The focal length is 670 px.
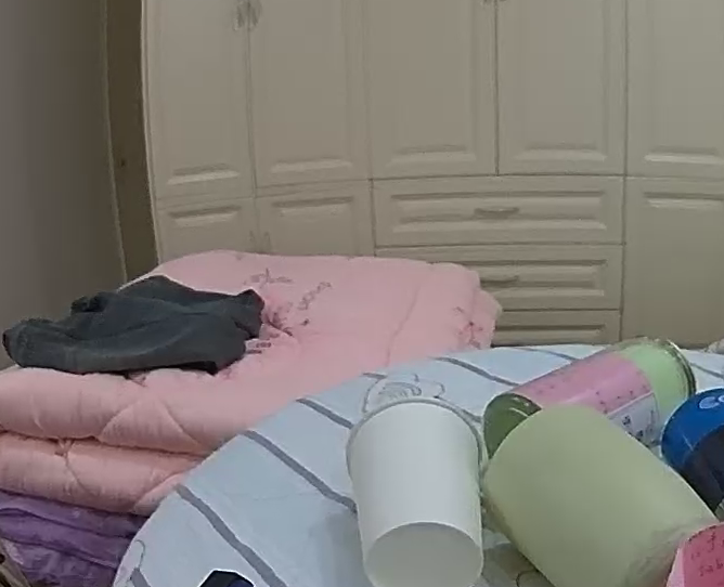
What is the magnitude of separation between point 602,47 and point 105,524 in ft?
5.787

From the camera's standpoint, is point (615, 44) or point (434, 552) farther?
point (615, 44)

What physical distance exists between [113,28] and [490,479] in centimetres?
387.4

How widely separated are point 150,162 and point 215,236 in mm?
358

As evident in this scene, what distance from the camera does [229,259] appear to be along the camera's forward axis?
66.29 inches

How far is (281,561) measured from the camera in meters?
0.315

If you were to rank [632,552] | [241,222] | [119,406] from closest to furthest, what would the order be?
[632,552] → [119,406] → [241,222]

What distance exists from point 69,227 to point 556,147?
248.8cm

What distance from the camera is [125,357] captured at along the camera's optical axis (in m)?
1.028

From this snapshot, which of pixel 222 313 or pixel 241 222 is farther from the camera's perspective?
pixel 241 222

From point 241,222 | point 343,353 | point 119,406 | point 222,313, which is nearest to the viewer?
point 119,406

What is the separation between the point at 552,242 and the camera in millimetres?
1984

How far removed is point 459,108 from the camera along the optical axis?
1.951 metres

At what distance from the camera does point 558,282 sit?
6.584 ft

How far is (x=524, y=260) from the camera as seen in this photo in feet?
6.619

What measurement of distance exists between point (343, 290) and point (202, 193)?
1.014 m

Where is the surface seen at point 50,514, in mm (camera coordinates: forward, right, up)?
(987, -538, -336)

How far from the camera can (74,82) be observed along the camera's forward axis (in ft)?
10.561

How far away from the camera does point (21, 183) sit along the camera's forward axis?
9.425 feet

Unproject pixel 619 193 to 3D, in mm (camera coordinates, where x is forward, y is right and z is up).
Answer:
(1902, 760, 318)

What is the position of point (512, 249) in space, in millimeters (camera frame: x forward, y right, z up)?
(2018, 455, 138)

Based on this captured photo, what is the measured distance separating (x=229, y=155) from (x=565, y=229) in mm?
1099
